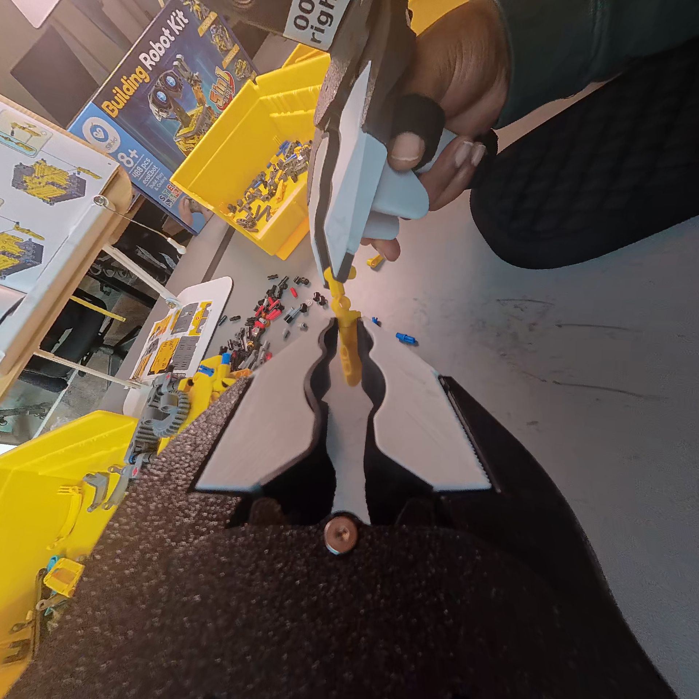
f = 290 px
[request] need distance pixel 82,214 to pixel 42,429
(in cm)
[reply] 377.6 centimetres.
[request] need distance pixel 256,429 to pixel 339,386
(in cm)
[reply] 17.6 centimetres.
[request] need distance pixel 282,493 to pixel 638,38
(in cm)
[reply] 31.0 centimetres.
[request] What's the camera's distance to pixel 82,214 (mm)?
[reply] 318 millimetres.
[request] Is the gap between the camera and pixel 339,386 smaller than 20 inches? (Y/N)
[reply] Y.
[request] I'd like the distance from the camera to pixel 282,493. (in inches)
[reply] 2.6 inches.
